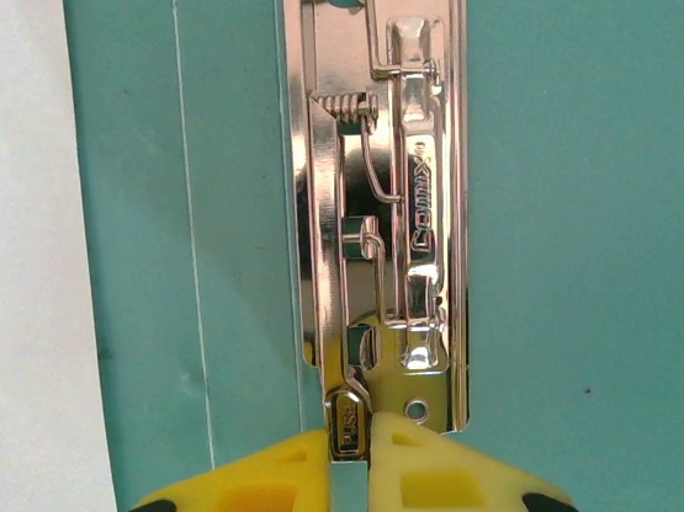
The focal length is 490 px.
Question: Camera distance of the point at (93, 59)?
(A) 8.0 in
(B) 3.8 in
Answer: (B) 3.8 in

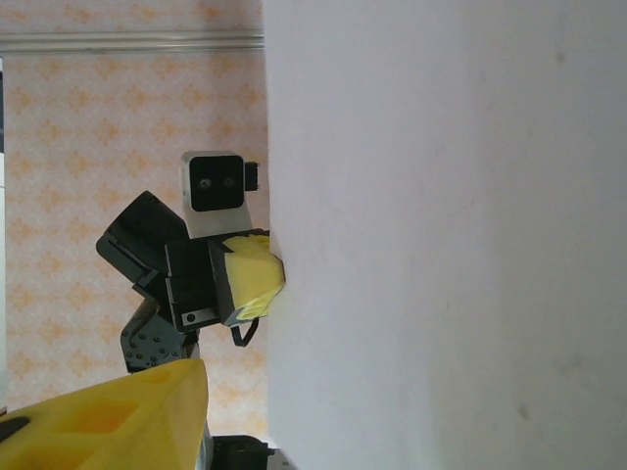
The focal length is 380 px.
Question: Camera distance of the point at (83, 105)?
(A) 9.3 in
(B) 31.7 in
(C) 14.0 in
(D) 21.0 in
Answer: (B) 31.7 in

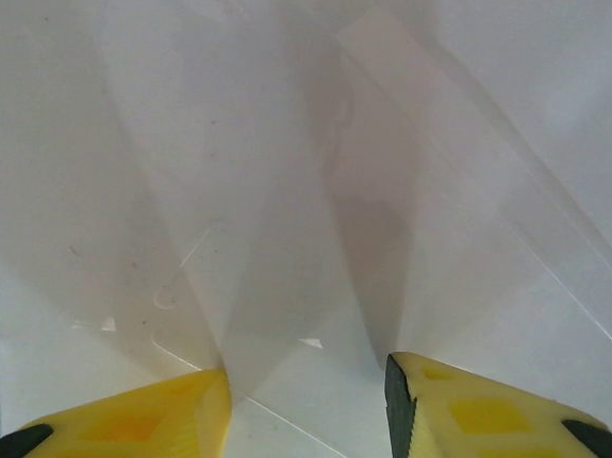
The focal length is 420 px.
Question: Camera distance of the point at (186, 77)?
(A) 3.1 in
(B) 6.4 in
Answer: (A) 3.1 in

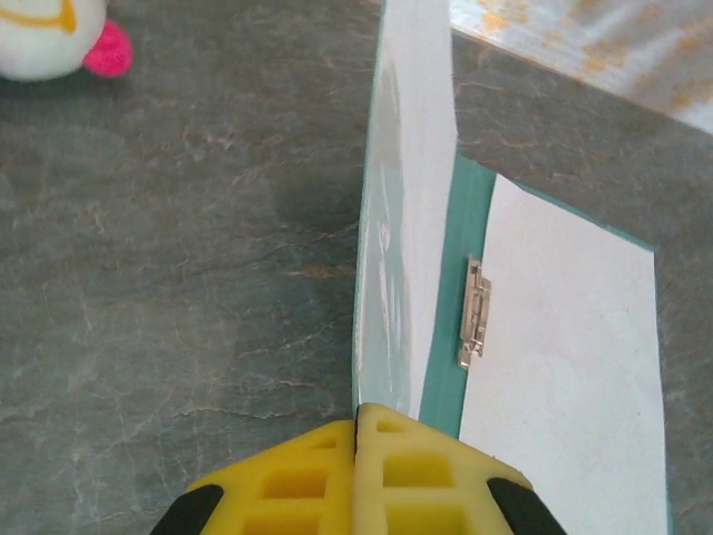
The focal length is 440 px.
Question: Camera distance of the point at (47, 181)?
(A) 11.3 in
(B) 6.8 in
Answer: (A) 11.3 in

